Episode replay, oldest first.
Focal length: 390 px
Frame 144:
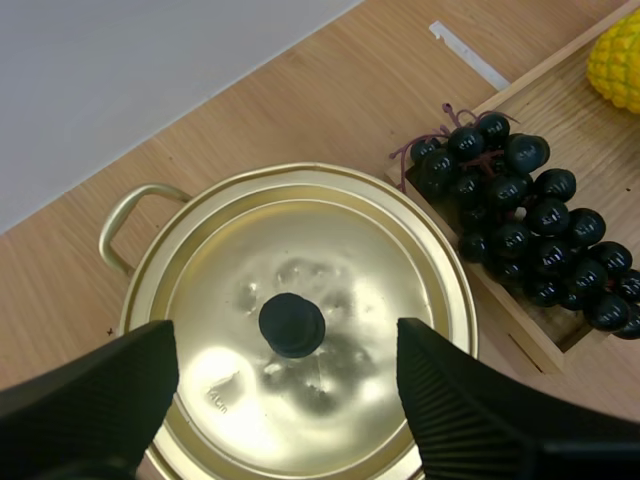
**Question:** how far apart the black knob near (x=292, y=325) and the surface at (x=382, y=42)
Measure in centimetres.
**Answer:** approx. 26.4 cm

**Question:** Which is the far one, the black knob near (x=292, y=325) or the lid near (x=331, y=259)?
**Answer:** the lid

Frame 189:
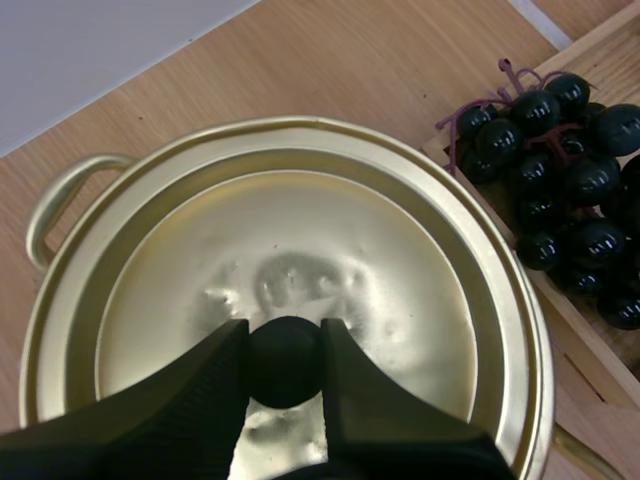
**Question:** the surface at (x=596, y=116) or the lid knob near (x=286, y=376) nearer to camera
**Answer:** the lid knob near (x=286, y=376)

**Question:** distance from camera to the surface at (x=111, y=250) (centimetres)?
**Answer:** approx. 13.5 cm

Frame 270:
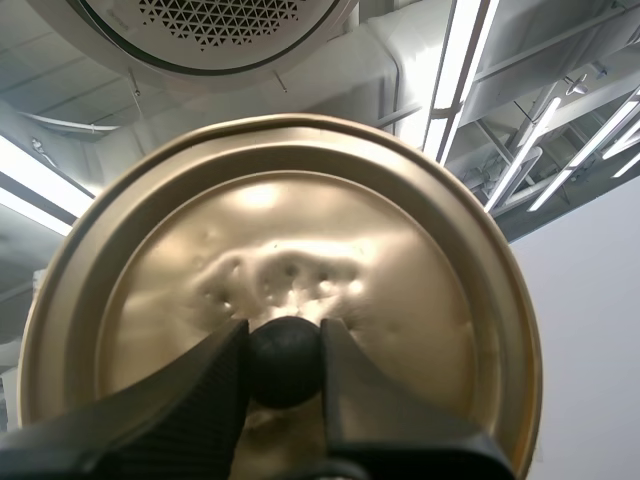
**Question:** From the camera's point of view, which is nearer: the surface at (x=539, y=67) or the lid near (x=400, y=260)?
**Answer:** the lid near (x=400, y=260)

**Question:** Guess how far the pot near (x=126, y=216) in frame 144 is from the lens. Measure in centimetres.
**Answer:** approx. 19.4 cm

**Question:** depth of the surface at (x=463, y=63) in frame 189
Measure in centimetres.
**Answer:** approx. 24.0 cm

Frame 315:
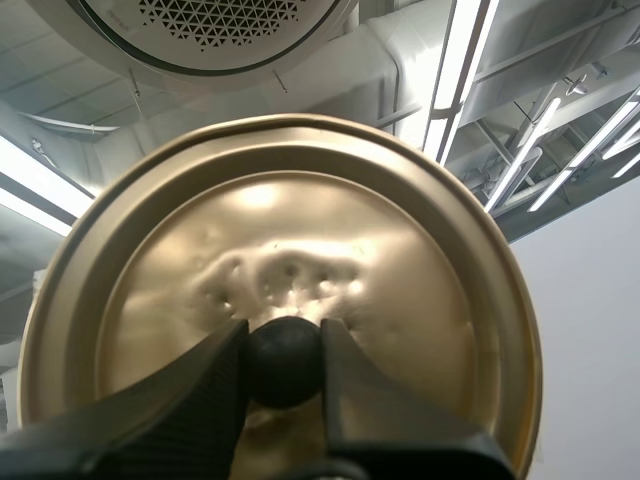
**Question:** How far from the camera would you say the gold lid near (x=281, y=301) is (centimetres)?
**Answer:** approx. 14.0 cm

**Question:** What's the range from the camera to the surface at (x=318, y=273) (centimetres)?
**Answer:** approx. 14.2 cm

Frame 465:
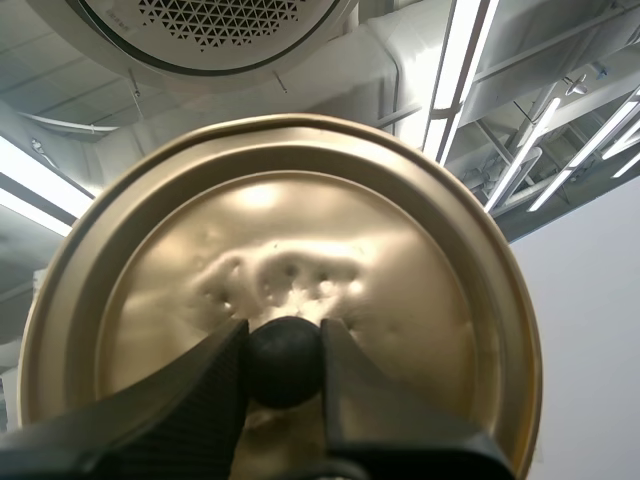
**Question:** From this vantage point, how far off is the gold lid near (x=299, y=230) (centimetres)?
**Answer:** approx. 14.4 cm

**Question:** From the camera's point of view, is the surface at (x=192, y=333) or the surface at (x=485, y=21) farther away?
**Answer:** the surface at (x=485, y=21)

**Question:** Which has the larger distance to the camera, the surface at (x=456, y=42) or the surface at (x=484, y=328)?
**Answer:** the surface at (x=456, y=42)

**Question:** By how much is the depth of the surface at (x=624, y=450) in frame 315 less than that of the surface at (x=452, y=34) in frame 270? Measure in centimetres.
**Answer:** 96.9 cm

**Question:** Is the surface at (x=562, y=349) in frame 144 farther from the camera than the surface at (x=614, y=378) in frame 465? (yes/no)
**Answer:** no

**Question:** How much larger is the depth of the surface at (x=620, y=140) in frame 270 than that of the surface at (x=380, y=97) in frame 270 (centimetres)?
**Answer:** approx. 150.2 cm

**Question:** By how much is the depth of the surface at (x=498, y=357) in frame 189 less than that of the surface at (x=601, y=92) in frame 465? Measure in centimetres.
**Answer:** 243.6 cm

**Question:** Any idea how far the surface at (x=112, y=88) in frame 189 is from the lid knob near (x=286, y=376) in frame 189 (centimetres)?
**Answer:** approx. 21.6 cm

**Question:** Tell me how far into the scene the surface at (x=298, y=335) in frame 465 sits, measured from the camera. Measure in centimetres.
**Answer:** approx. 11.9 cm

